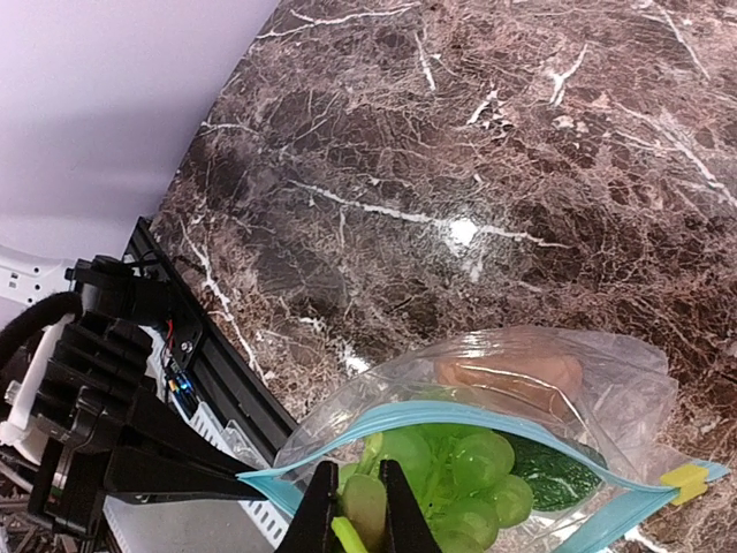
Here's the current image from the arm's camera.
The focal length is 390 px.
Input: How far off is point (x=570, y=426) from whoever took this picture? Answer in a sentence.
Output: Looking through the camera, point (x=570, y=426) is about 0.186 meters away.
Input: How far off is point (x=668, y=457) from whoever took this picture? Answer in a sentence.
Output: Looking through the camera, point (x=668, y=457) is about 0.175 meters away.
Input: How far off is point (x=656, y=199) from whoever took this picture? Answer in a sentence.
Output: Looking through the camera, point (x=656, y=199) is about 0.209 meters away.
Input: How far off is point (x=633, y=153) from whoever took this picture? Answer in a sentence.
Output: Looking through the camera, point (x=633, y=153) is about 0.222 meters away.
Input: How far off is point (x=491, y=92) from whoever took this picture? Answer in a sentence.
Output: Looking through the camera, point (x=491, y=92) is about 0.293 meters away.
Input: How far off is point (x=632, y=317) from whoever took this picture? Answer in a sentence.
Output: Looking through the camera, point (x=632, y=317) is about 0.209 meters away.
